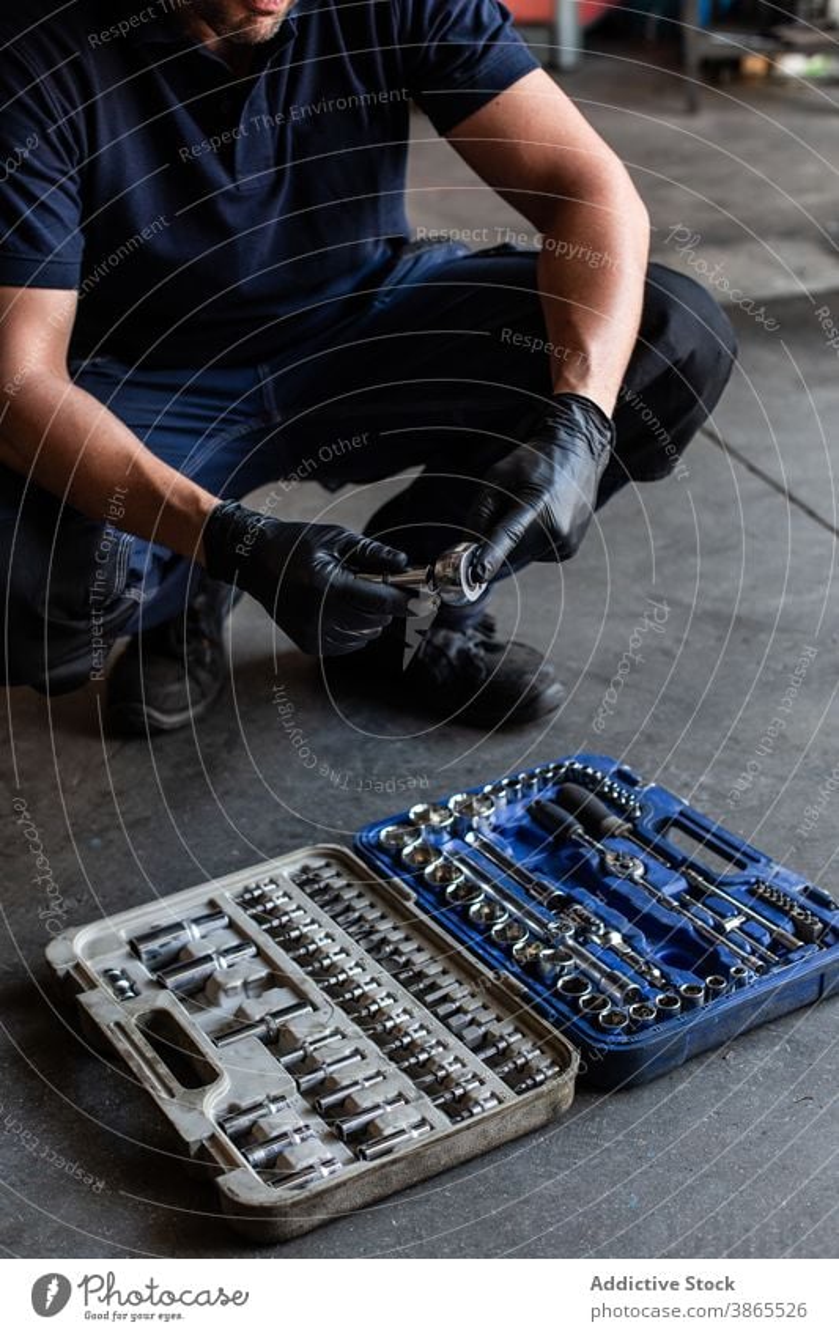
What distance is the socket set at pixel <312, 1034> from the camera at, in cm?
188.5 centimetres
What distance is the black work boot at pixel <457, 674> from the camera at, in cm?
235.9 centimetres
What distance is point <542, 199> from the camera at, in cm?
222.5 centimetres
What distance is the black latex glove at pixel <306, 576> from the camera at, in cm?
197.8 centimetres
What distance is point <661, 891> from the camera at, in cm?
202.8 centimetres
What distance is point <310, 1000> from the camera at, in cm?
192.2 centimetres
